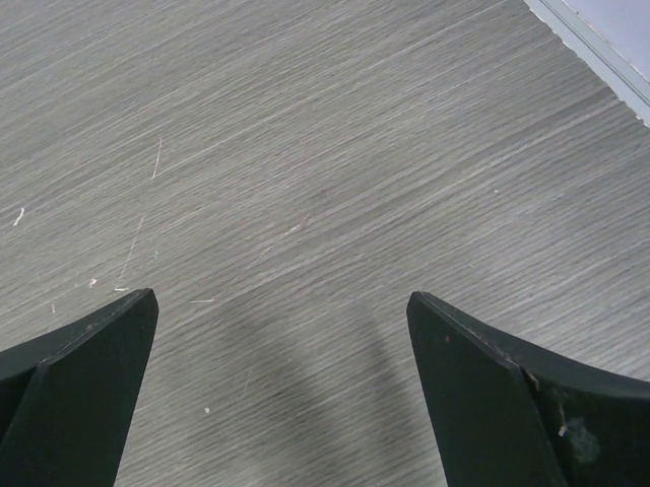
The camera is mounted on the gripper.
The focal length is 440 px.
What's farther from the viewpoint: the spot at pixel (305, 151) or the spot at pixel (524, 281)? The spot at pixel (305, 151).
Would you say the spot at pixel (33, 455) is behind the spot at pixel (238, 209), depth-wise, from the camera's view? No.
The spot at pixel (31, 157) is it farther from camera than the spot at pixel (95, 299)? Yes.
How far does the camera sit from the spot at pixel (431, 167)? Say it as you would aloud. Twenty-four centimetres.
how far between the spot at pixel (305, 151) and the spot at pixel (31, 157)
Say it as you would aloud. Eighteen centimetres.
